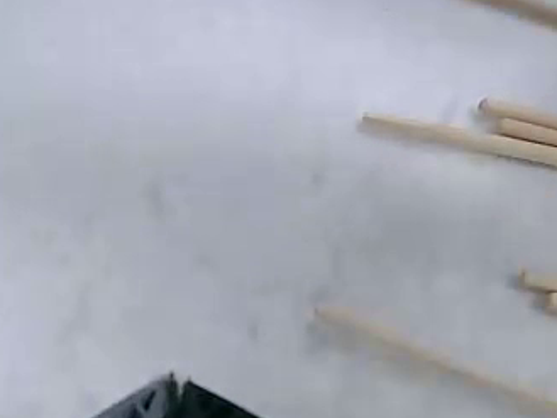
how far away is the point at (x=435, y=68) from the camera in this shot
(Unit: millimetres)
245 millimetres.
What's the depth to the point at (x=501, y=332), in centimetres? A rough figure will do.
20 centimetres.
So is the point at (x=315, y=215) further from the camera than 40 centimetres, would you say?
No.
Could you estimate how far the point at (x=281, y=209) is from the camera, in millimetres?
220 millimetres.
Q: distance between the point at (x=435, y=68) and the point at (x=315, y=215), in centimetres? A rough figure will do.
6 centimetres.
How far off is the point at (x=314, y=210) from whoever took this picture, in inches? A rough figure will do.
9 inches.
